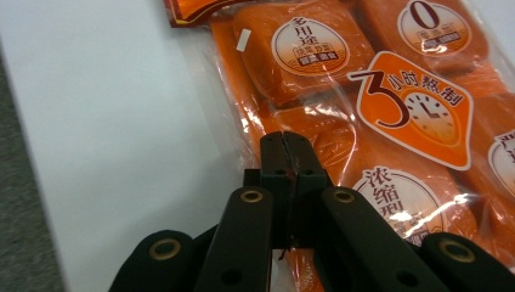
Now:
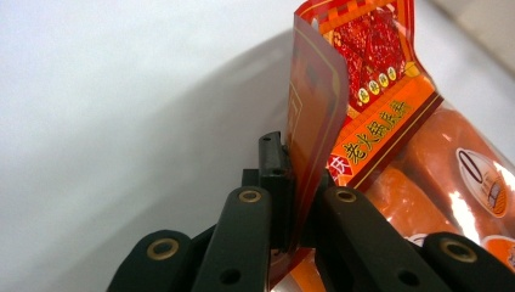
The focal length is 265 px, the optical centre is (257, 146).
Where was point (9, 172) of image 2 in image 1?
out of view
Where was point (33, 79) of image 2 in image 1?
out of view
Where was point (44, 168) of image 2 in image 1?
out of view
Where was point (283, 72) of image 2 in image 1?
out of view
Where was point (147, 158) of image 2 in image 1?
out of view
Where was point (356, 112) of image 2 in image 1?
out of view
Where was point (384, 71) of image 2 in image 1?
out of view
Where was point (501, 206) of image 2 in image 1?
out of view
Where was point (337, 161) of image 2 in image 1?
out of view
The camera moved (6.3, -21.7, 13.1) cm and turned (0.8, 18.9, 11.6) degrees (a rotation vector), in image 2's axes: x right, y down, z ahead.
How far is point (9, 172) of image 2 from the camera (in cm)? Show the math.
In image 1: out of view, so can't triangulate
Depth: about 9.5 cm
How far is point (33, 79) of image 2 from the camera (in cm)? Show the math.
In image 1: out of view, so can't triangulate
Depth: about 11.1 cm
